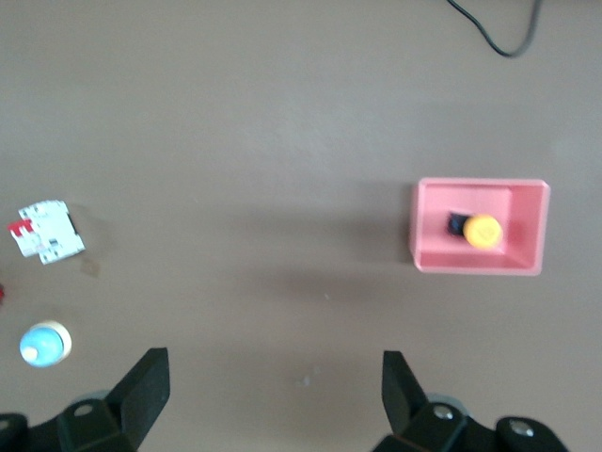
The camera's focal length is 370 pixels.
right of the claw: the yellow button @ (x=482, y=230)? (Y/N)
Y
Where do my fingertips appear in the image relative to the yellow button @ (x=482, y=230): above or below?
below
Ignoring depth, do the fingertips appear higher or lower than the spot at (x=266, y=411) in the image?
higher
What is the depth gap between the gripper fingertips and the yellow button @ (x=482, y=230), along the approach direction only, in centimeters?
25.2 cm
